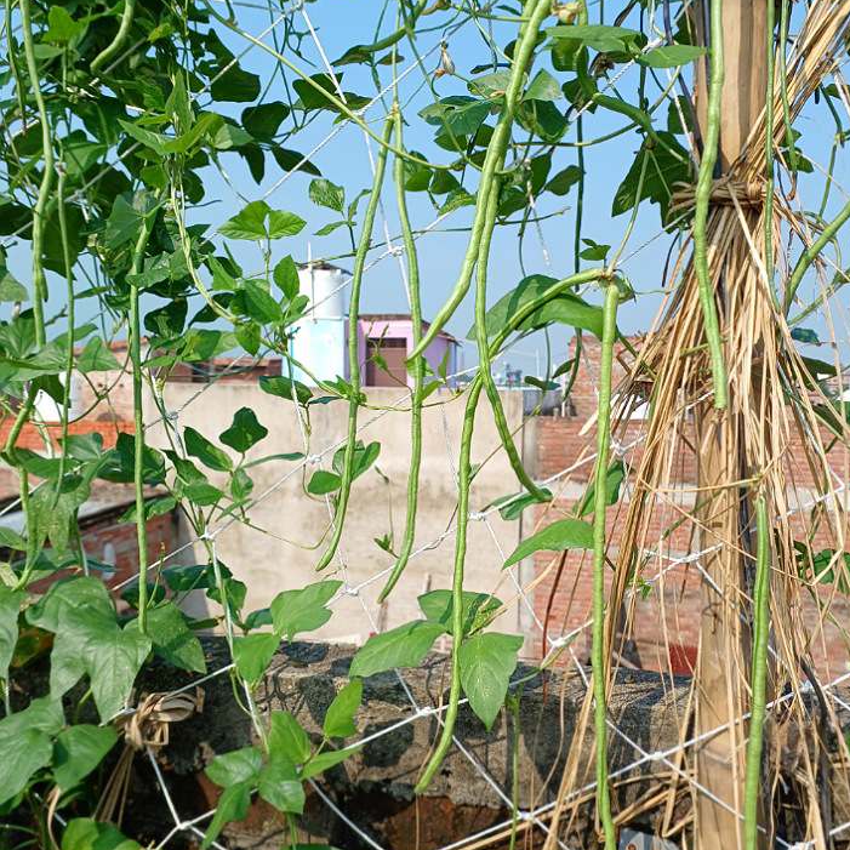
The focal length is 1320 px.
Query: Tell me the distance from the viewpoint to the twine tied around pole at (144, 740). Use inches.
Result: About 42.6 in.
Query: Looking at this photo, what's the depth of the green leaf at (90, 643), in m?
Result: About 0.997 m.
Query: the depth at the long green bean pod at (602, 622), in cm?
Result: About 83.9 cm.
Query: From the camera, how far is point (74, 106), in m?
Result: About 1.129 m.
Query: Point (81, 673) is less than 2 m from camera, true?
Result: Yes.
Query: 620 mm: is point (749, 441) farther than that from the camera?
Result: Yes.
